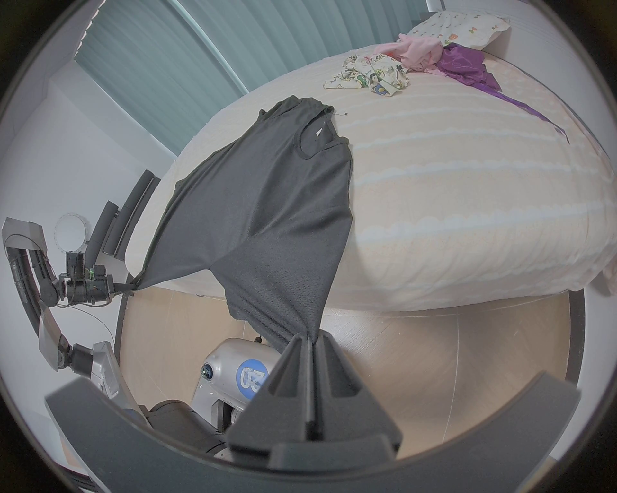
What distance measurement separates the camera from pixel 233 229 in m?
0.250

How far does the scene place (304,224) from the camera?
18.2 centimetres

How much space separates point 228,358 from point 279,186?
1.394 feet

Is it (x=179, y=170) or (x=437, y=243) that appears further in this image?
(x=179, y=170)

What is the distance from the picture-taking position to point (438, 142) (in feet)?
0.562

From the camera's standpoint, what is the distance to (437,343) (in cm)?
37.8

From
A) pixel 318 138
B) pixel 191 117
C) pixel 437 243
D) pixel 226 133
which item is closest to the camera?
pixel 437 243

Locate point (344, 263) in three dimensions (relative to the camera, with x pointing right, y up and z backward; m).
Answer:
(0.040, -0.018, -0.178)

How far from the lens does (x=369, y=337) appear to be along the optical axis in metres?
0.476

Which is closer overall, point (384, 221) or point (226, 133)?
point (384, 221)

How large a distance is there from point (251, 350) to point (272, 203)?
14.36 inches

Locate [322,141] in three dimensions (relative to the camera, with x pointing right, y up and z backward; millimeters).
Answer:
(24, 179, -253)

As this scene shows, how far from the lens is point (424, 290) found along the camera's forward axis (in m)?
0.160

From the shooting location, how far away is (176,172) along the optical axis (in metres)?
0.693

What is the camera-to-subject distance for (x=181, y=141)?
1.718m

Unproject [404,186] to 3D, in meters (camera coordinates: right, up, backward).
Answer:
(0.110, 0.068, -0.168)

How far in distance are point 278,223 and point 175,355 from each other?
1.219 m

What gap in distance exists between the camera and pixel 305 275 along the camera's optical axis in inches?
5.80

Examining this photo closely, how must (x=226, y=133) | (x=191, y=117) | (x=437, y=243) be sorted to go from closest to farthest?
(x=437, y=243), (x=226, y=133), (x=191, y=117)

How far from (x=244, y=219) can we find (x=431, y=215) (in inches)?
9.67

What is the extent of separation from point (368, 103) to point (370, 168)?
0.713 ft

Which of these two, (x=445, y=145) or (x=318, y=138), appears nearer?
(x=445, y=145)

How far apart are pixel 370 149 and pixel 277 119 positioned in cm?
31.6
